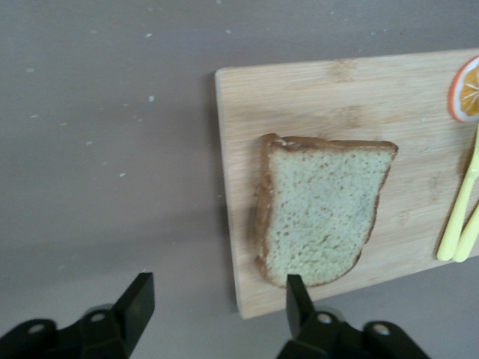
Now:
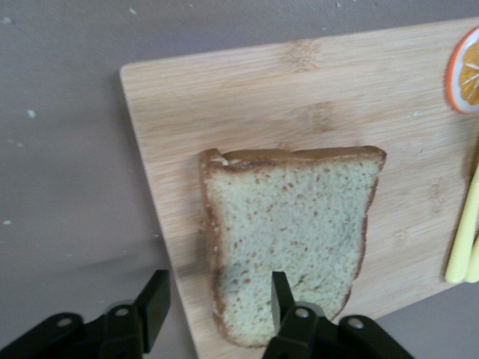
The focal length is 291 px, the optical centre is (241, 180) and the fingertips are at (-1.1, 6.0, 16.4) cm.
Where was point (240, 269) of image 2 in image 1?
[283, 224]
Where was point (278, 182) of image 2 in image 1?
[318, 161]
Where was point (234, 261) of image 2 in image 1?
[280, 217]
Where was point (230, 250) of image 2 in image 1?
[278, 208]
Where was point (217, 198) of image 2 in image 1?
[275, 169]
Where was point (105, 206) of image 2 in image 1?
[188, 170]
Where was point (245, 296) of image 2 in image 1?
[283, 245]
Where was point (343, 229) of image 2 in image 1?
[360, 202]
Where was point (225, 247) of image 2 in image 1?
[275, 205]
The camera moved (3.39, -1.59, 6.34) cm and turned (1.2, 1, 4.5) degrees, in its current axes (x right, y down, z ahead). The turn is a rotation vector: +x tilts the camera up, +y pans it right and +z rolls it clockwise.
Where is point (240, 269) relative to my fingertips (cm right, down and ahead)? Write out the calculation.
Same point in image 1: (283, 224)
Lens distortion: small
With the camera's turn undone = (283, 224) rotated by (-1.2, -1, -4.5) degrees = (282, 227)
Shift in x = 282 − 240 = 42 px
Pixels from centre = 282 − 241 = 41 px
Depth = (focal length × move right − pixels from centre × move ahead) ÷ shift = (291 × 3.39 − 41 × 6.34) ÷ 42 = (986.49 − 259.94) ÷ 42 = 726.55 ÷ 42 = 17.3 cm
Right of the camera = (x − centre x) × depth ÷ focal length = (240 − 241) × 17.3 ÷ 291 = -0.1 cm
Down from the camera = (y − centre y) × depth ÷ focal length = (269 − 180) × 17.3 ÷ 291 = 5.3 cm
From the fingertips = (right, down, depth) − fingertips = (-0.1, 5.3, 17.3) − (-1.1, 6.0, 16.4) = (1.0, -0.7, 0.9) cm
Between the fingers? maybe
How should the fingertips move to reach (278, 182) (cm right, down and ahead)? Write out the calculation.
Same point in image 1: (318, 161)
Lens distortion: small
With the camera's turn undone = (318, 161) rotated by (-1.2, -1, -4.5) degrees = (311, 161)
Shift in x = 311 − 278 = 33 px
Pixels from centre = 311 − 241 = 70 px
Depth = (focal length × move right − pixels from centre × move ahead) ÷ shift = (291 × 3.39 − 70 × 6.34) ÷ 33 = (986.49 − 443.8) ÷ 33 = 542.69 ÷ 33 = 16.4 cm
Right of the camera = (x − centre x) × depth ÷ focal length = (278 − 241) × 16.4 ÷ 291 = 2.1 cm
Down from the camera = (y − centre y) × depth ÷ focal length = (182 − 180) × 16.4 ÷ 291 = 0.1 cm
From the fingertips = (right, down, depth) − fingertips = (2.1, 0.1, 16.4) − (-1.1, 6.0, 16.4) = (3.2, -5.9, 0.0) cm
Between the fingers? no
